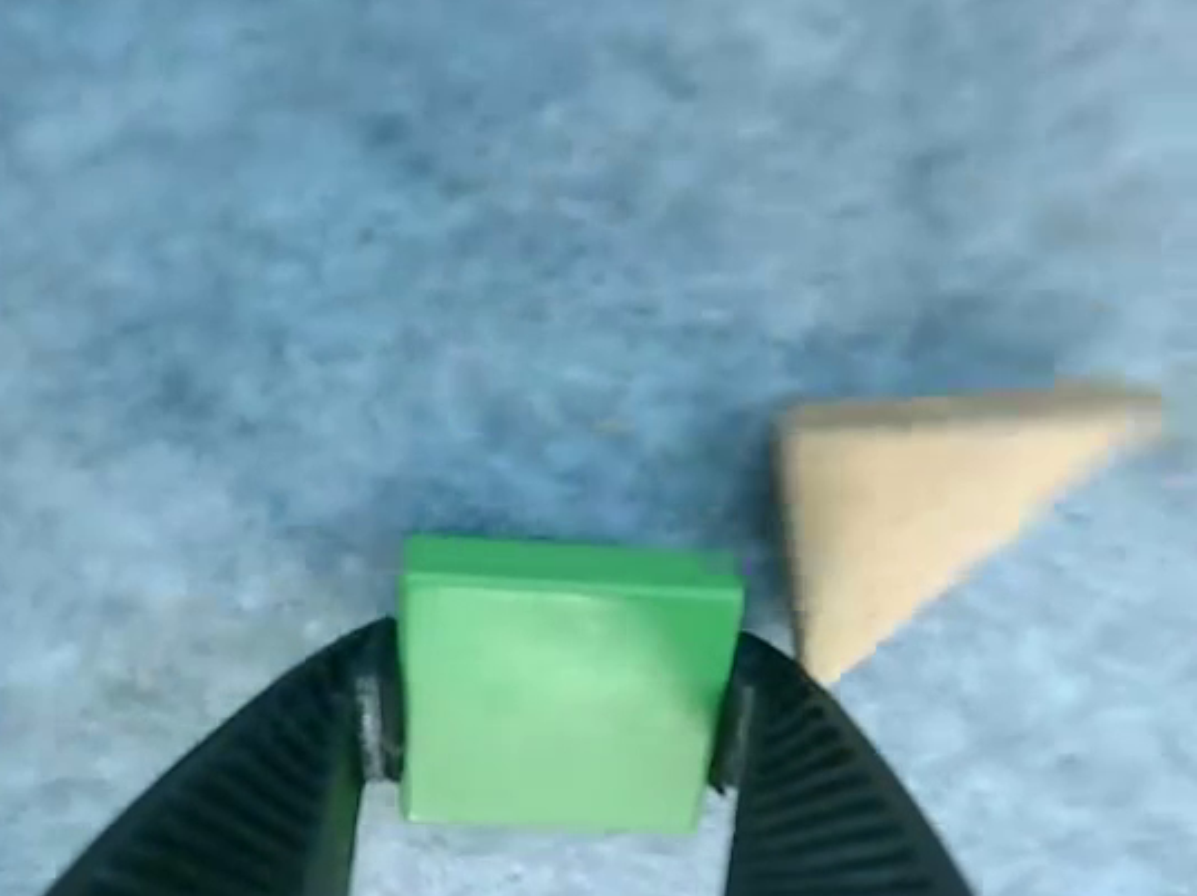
[request] How wide is the green square located at (x=569, y=683) from the gripper's point of view in mm?
[reply] The green square located at (x=569, y=683): about 35 mm.
[request] what depth is the green square located at (x=569, y=683) at
Use mm.
[reply] It's 110 mm away.
[request] What distance separates the plain wooden triangle located at (x=917, y=504) from the camera in mm?
[reply] Around 109 mm.
[request] Report the point-to-point distance between the plain wooden triangle located at (x=917, y=504) and the green square located at (x=569, y=683). Use mm.
[reply] Around 42 mm, point to point.
